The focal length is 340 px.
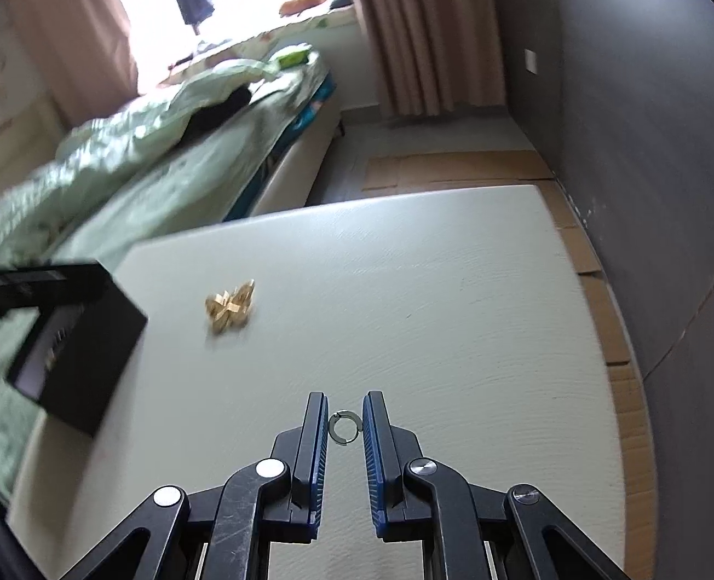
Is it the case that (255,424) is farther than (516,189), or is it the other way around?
(516,189)

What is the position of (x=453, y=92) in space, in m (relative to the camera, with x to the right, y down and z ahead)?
(0.451, -0.928, 1.332)

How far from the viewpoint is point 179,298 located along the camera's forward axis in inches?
9.99

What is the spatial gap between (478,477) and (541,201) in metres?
0.200

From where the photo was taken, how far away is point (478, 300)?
0.588ft

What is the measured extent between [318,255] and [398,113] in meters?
1.472

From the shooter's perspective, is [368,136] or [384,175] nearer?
[384,175]

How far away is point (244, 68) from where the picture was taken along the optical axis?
2.188 feet

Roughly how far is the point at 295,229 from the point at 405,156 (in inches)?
44.24

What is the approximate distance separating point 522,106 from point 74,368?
157.7 cm

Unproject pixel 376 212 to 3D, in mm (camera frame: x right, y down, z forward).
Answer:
(15, -61, 260)

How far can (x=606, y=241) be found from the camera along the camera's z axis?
65.7 centimetres

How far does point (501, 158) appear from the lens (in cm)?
111.7

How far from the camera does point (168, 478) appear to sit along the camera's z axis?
0.484 ft

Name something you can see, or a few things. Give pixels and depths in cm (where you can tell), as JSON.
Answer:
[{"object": "black jewelry box", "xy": [80, 349], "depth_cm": 17.7}, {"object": "small silver hoop ring", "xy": [344, 427]}]

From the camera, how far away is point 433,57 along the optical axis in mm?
1197

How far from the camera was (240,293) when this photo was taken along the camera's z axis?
0.226m

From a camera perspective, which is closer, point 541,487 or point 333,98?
point 541,487
